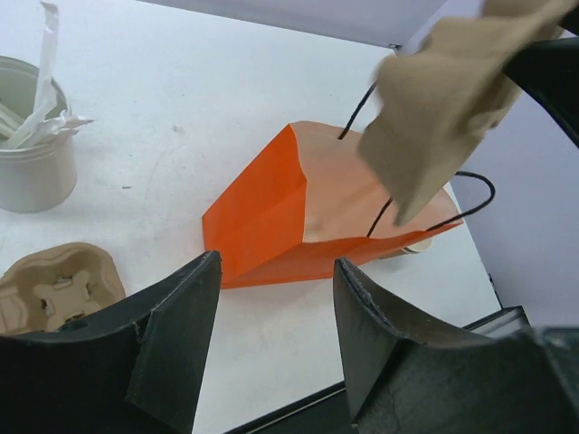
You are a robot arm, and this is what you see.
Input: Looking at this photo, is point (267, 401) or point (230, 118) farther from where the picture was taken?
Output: It's point (230, 118).
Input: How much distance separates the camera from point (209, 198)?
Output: It's 54.6 centimetres away.
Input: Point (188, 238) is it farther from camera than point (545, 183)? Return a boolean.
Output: False
